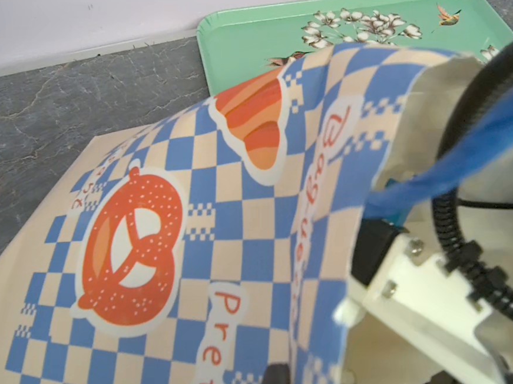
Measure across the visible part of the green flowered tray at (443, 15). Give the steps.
Real span ≈ 45.0 cm
Edge pixels: (200, 53), (500, 18)
Span in the image = √((500 − 200)² + (53 − 18)²) = 302 px
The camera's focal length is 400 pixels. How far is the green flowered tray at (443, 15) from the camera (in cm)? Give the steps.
Depth = focal length × real span / span in the image = 400 × 45.0 / 302 = 59.6 cm
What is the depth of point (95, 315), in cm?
18.0
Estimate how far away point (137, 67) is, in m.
0.51
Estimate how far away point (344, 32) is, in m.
0.57
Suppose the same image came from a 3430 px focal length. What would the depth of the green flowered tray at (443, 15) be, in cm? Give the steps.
Depth = focal length × real span / span in the image = 3430 × 45.0 / 302 = 511.1 cm
